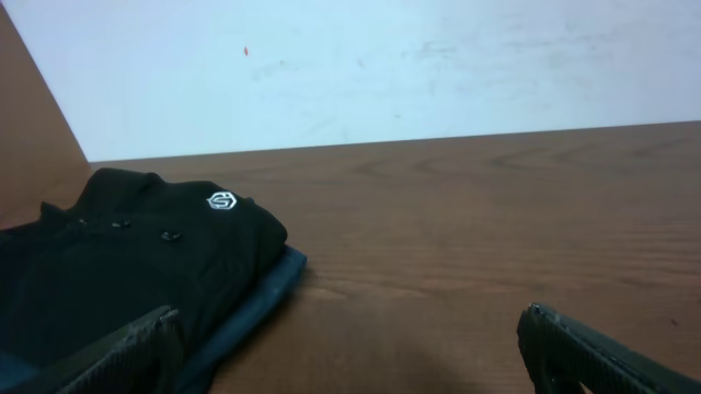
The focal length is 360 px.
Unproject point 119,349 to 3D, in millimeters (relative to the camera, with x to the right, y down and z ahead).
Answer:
(-47, 30, 70)

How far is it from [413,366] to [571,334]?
20.6cm

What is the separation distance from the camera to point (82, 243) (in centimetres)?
24.0

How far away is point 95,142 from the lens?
0.635 metres

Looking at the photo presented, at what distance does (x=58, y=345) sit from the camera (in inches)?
7.49

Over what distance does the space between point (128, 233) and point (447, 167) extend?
39.5 centimetres

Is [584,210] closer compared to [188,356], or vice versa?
[188,356]

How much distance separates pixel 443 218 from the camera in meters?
0.405

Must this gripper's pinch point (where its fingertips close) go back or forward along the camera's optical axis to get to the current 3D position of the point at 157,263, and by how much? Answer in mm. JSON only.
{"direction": "forward", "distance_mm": 129}

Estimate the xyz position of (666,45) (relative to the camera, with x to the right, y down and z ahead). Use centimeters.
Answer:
(45.1, -22.0, 50.7)

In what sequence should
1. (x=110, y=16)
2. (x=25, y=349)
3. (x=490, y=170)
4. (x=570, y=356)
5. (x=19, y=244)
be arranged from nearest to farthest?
(x=570, y=356), (x=25, y=349), (x=19, y=244), (x=490, y=170), (x=110, y=16)

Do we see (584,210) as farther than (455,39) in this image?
No

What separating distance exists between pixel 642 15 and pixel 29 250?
733 millimetres

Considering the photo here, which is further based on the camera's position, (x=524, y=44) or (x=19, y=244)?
(x=524, y=44)

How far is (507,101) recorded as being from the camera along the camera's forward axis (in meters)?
0.558

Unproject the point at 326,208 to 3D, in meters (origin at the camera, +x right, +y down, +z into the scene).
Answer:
(-0.033, 0.013, 0.445)

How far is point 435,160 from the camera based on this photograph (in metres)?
0.529

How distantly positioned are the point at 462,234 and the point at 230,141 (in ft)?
1.413

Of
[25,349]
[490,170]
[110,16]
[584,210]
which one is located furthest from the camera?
[110,16]

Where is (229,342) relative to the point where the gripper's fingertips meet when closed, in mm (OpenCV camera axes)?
(-85, 67, 152)

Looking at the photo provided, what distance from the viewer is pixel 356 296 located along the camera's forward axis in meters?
0.319

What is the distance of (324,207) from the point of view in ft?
1.471

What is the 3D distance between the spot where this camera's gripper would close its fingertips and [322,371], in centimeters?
19.1

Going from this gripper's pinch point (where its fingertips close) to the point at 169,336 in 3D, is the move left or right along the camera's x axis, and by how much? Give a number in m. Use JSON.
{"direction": "left", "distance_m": 0.045}

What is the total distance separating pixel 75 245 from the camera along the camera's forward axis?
0.239m

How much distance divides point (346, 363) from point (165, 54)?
534 mm

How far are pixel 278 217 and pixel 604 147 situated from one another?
47.5 centimetres
